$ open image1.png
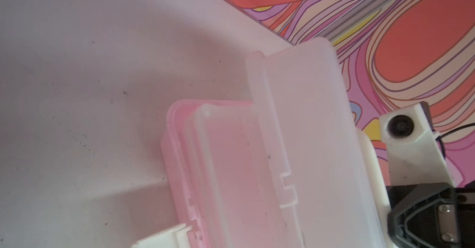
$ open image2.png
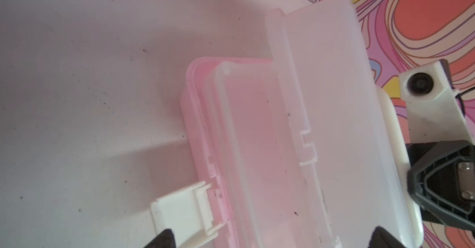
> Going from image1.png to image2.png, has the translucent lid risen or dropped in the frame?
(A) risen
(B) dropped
(A)
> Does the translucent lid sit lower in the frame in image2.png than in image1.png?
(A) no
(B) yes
(A)
